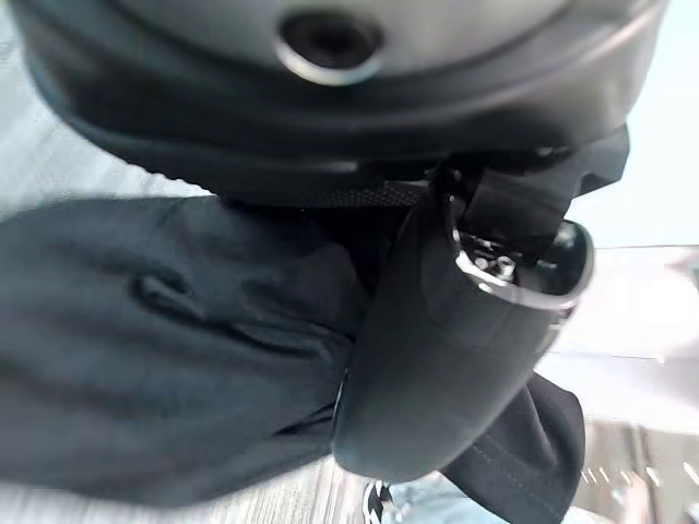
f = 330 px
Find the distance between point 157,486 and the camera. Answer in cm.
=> 10 cm
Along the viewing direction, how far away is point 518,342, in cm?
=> 6 cm
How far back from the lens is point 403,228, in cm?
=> 8 cm
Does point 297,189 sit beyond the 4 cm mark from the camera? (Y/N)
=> Y
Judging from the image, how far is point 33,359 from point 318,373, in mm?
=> 86 mm
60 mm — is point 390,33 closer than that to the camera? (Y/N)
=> Y
